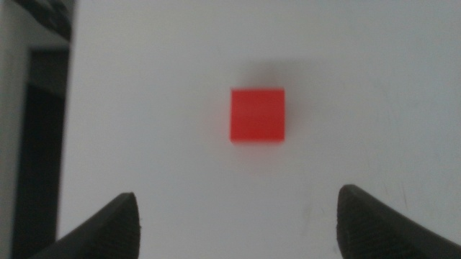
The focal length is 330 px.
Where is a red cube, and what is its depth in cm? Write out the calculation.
Location: (258, 103)
Endpoints: (231, 114), (284, 114)
Span in the image = 284 − 231 = 53 px
Physical span ≈ 4.7 cm
Depth = focal length × physical span ÷ span in the image = 330 × 4.7 ÷ 53 = 29.3 cm
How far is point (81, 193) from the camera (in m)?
0.349
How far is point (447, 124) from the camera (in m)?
0.327
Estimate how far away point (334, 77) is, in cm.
34.5
